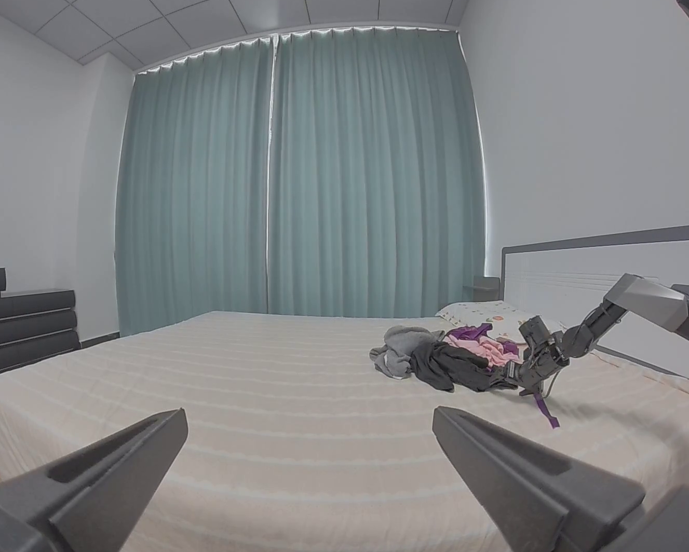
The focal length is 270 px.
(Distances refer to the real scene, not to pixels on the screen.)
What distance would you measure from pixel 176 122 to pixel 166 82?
1.891 ft

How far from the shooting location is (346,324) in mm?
1493

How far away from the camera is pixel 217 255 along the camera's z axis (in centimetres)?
206.4

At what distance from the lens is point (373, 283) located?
203.6 cm

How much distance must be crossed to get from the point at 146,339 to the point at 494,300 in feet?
6.745

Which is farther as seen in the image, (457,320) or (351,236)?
(351,236)

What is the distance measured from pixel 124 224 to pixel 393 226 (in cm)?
247.6

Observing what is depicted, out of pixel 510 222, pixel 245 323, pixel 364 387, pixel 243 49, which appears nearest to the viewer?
pixel 364 387

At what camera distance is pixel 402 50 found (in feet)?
6.359

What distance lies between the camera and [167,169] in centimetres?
203.9

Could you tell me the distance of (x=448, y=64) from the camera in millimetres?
1934

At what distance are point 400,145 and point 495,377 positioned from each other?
1844 millimetres

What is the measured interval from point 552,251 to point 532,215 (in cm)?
28.7

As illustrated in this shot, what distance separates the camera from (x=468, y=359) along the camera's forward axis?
0.767 m

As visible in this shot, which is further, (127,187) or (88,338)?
(127,187)

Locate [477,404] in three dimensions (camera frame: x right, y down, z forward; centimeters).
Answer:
(32.1, 29.9, 57.2)

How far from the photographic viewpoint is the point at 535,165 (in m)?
1.286

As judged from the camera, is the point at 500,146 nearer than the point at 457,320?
No

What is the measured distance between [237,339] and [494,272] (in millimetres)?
1746

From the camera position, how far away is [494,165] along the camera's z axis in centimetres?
177.4

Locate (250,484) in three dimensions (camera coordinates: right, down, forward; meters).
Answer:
(-0.131, 0.308, 0.315)

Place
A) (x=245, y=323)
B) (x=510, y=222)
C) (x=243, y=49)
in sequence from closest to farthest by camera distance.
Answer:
(x=245, y=323), (x=510, y=222), (x=243, y=49)

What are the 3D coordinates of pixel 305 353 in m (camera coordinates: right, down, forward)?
(-0.137, 0.278, 0.939)
